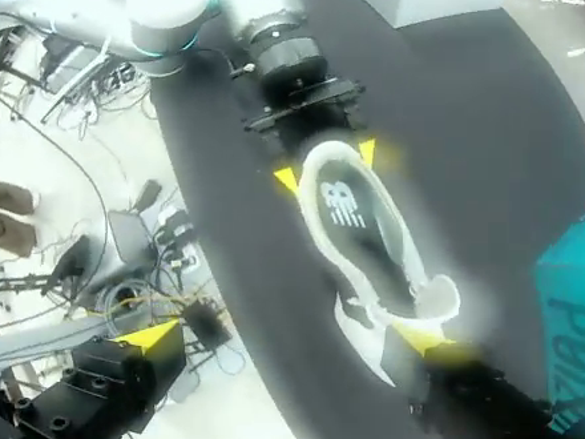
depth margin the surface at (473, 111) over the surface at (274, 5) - 8 cm.
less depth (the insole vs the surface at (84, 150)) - The insole.
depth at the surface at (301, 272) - 33 cm.
